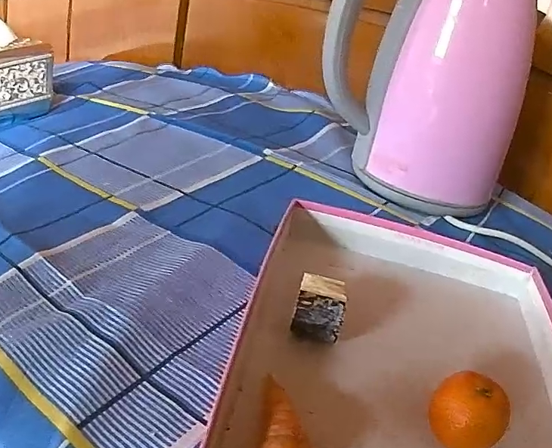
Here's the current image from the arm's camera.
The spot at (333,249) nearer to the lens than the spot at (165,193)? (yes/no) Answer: yes
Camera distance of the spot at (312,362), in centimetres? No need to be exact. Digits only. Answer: 23
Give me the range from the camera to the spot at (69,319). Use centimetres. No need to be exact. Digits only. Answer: 23
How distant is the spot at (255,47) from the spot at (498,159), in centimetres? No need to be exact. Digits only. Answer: 44
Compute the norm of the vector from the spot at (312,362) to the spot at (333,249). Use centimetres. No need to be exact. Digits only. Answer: 11
